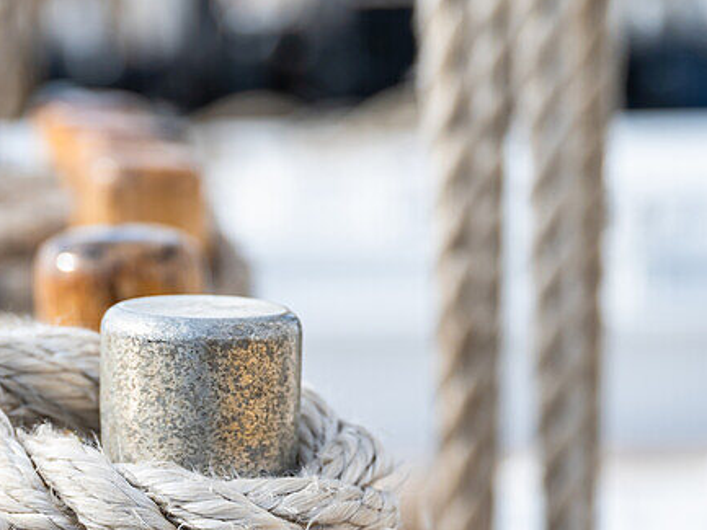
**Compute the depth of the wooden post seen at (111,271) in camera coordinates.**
The camera is 51.8 cm from the wooden post seen at (111,271).

